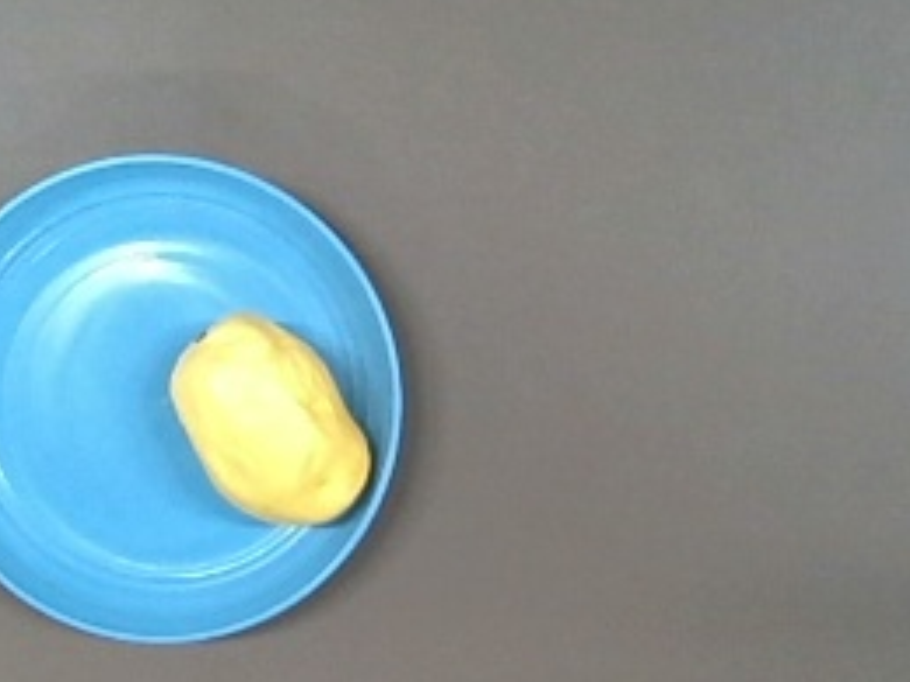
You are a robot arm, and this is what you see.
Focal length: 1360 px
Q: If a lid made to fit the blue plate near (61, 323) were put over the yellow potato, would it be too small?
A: no
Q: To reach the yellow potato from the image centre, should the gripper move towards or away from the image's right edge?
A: away from
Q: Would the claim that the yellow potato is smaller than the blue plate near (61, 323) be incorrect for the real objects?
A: no
